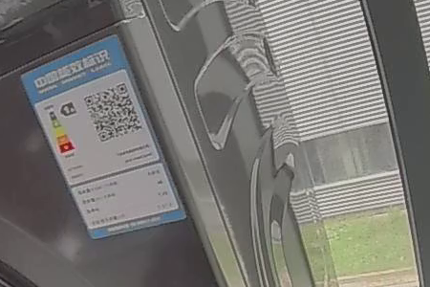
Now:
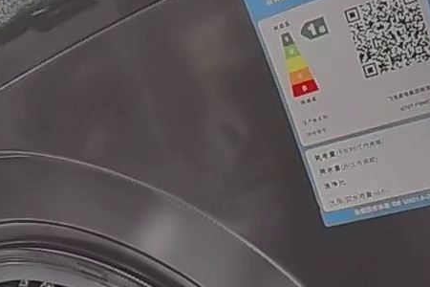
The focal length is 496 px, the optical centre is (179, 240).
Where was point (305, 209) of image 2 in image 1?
[79, 227]
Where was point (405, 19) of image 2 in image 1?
[121, 103]
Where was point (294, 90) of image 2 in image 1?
[60, 148]
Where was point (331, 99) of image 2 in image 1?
[82, 155]
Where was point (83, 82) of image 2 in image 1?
out of view
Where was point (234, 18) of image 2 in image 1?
[22, 101]
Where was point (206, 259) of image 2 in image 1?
[29, 260]
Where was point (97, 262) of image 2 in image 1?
out of view
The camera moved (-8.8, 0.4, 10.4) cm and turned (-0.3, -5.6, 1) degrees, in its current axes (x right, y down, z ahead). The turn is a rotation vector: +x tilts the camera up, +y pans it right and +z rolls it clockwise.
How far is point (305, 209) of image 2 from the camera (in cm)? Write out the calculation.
In image 1: (79, 227)
Lens distortion: small
With the camera's turn undone = (79, 227) rotated by (0.3, 5.6, -1) degrees = (128, 226)
Parallax in x = 128 - 305 = -177 px
Pixels from centre = 128 - 179 = -51 px
Depth = (focal length * move right - pixels from centre * move ahead) / parallax = (496 * (-8.8) - (-51) * 10.4) / (-177) = (-4364.8 - (-530.4)) / (-177) = -3834.4 / (-177) = 21.7 cm
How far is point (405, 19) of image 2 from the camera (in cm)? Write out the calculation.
In image 1: (121, 103)
Lens distortion: too large to triangulate
Depth by eye: about 16.0 cm
